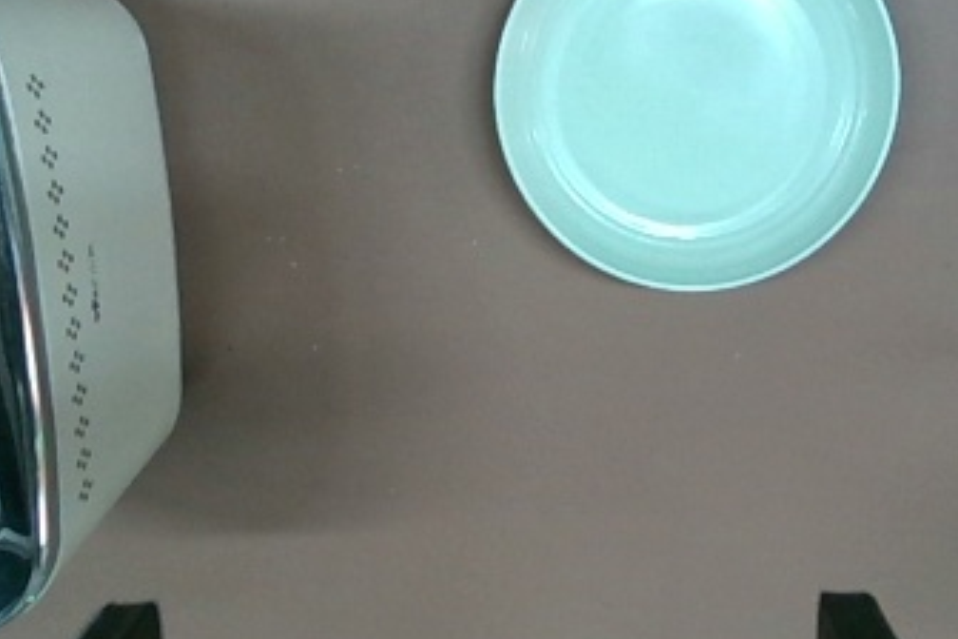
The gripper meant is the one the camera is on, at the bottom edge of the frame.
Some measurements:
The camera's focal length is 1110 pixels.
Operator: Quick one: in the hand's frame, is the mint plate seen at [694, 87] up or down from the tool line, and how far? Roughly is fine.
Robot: 3 in up
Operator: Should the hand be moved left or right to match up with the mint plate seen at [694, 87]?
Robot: right
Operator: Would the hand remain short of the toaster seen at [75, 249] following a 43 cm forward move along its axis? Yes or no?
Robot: no
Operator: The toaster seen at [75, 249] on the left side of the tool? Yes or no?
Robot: yes
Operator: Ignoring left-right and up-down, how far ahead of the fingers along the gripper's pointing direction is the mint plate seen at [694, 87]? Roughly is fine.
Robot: about 16 in
